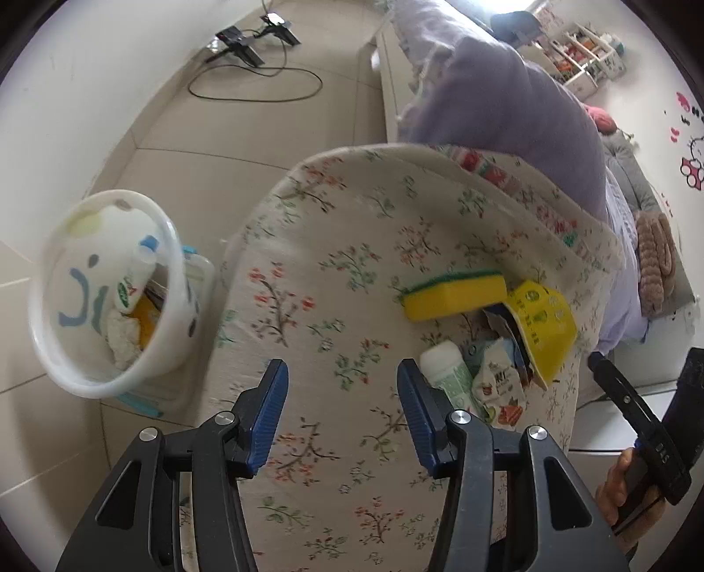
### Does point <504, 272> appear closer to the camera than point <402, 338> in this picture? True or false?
false

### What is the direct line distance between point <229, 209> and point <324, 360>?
about 0.480 m

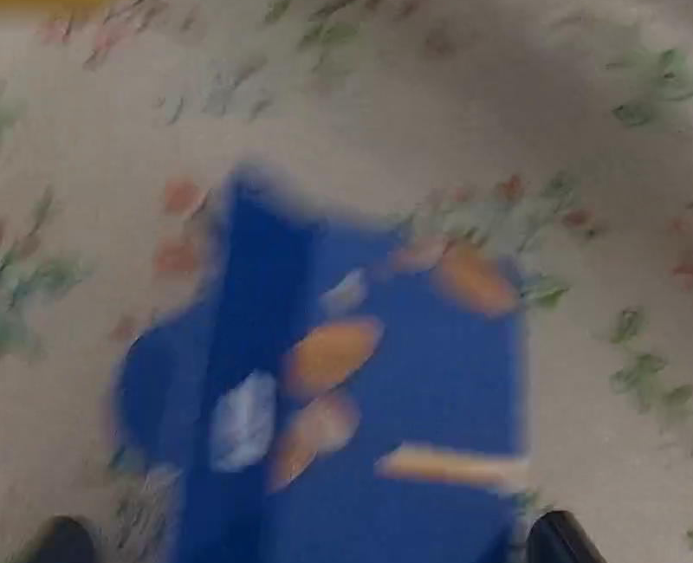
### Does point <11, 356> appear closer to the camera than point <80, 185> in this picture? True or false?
true

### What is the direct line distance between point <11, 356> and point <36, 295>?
about 0.017 m

